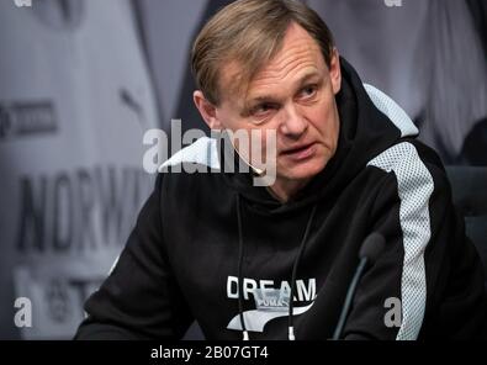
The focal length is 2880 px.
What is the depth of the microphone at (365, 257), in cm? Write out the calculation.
Opposite edges: (382, 234), (332, 338)
Real span across the line of sight ≈ 12.6 cm
Span in pixels = √((382 − 332)² + (338 − 234)²) = 115 px
Depth = focal length × real span ÷ span in pixels = 2880 × 12.6 ÷ 115 = 315.5 cm
